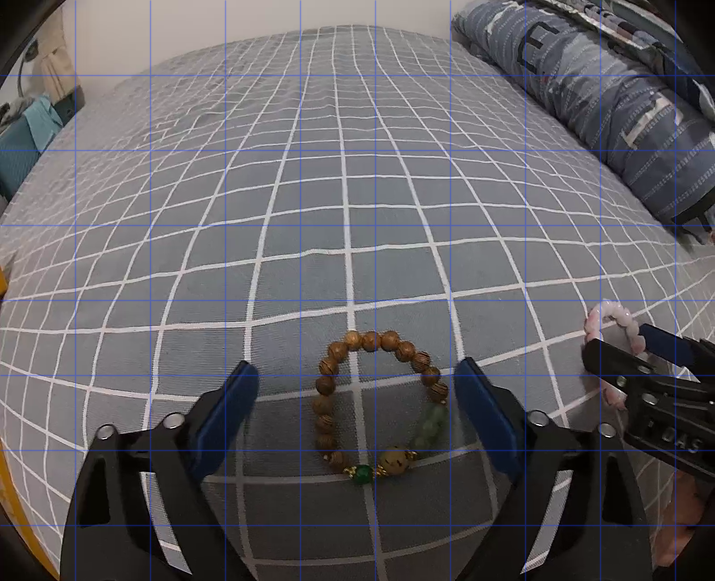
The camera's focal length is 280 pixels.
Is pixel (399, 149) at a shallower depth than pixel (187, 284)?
No
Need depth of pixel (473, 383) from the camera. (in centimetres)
Roughly 8.7 centimetres
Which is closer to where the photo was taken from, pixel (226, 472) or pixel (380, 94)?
Pixel (226, 472)
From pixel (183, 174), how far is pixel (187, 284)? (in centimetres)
Roughly 14.3 centimetres
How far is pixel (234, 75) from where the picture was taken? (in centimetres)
Roughly 41.2 centimetres
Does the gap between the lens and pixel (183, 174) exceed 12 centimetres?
Yes
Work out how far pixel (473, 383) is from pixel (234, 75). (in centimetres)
Roughly 67.3 centimetres
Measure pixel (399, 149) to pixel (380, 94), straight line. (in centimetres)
Roughly 19.0 centimetres
